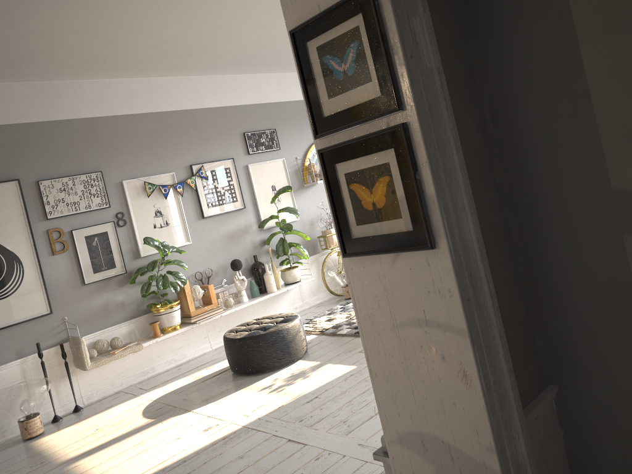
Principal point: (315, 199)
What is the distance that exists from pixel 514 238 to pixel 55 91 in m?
4.75

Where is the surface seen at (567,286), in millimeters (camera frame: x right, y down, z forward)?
(794, 275, 1723)

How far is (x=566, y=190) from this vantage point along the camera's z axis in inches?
65.8

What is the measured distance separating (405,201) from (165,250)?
4207mm

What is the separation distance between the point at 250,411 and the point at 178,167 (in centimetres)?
298

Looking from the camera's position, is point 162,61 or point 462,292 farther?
point 162,61

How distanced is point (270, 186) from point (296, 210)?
48cm

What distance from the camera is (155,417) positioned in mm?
4187

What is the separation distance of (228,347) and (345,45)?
3.68 metres

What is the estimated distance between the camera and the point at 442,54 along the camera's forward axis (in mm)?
1691

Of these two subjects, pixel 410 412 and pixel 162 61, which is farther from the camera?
pixel 162 61

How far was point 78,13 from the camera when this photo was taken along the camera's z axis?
3.82 meters

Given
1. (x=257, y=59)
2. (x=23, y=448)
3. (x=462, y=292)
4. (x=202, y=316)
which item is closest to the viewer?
(x=462, y=292)

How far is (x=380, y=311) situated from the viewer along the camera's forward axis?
1717mm

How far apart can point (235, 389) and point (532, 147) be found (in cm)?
343

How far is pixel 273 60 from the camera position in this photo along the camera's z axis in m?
6.37

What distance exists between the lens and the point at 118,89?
5611 mm

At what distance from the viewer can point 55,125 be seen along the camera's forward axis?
515cm

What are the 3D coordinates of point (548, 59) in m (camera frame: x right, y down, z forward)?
(0.70, -0.42, 1.64)

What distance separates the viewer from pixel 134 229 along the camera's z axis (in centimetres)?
549

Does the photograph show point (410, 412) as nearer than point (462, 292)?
No

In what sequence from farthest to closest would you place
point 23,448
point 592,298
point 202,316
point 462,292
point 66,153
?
point 202,316 → point 66,153 → point 23,448 → point 592,298 → point 462,292

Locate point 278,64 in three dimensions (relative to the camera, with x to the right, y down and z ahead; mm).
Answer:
(-461, -1642, 6632)
